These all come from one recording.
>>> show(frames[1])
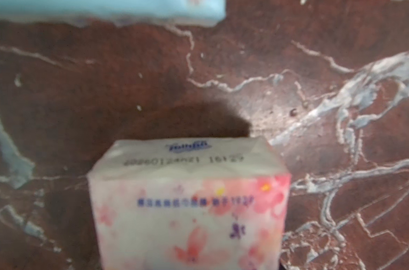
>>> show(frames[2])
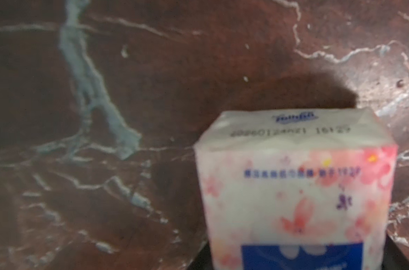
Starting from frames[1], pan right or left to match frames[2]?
Left
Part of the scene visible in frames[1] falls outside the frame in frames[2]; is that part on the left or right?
Right
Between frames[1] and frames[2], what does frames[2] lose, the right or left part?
Right
